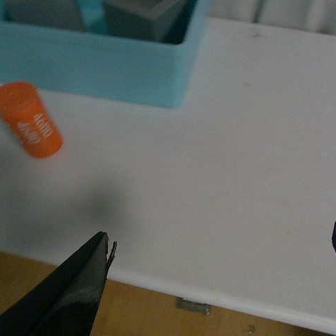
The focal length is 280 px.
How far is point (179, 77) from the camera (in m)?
0.34
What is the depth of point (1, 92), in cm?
28.5
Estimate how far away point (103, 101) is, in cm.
39.7
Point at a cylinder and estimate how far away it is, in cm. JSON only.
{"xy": [27, 120], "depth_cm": 28.6}
